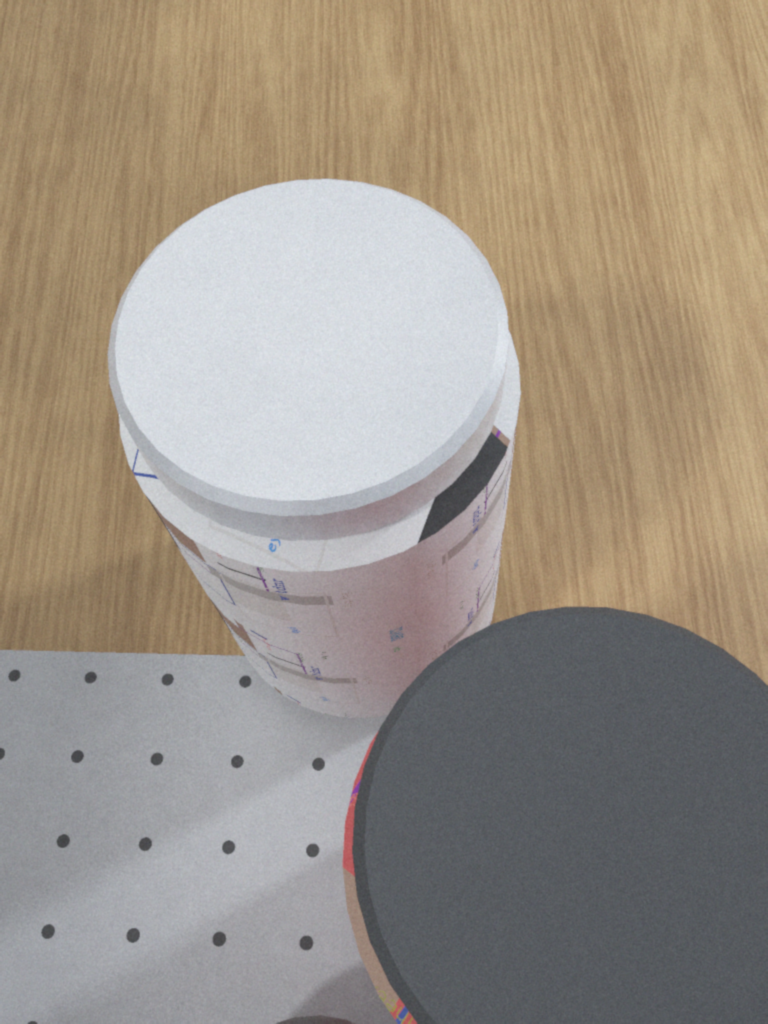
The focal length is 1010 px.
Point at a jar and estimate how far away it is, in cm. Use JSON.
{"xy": [325, 429], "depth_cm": 18.0}
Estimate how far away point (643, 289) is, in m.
0.362
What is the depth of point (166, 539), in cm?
33.2
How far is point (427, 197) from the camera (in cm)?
38.6
